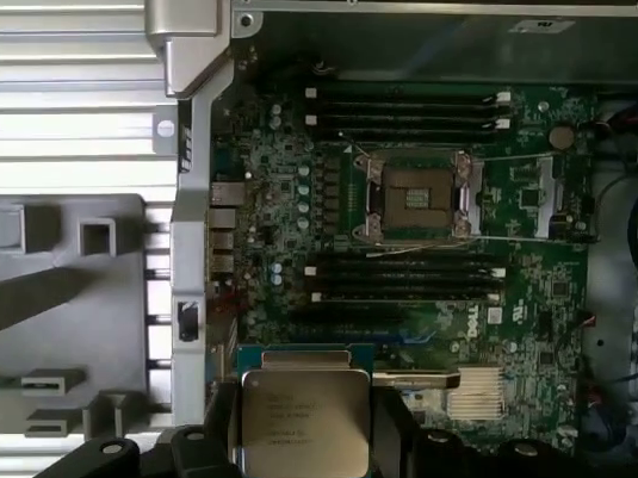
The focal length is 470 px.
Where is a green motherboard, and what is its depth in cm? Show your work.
Location: (481, 292)
Edge pixels: (234, 261), (586, 269)
Size in pixels = √((586 − 234)² + (269 − 261)²) = 352 px
Real size ≈ 29.0 cm
Depth = focal length × real size / size in pixels = 470 × 29.0 / 352 = 38.7 cm
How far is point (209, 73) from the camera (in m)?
0.233
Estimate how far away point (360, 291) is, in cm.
37.8
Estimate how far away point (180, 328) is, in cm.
23.2
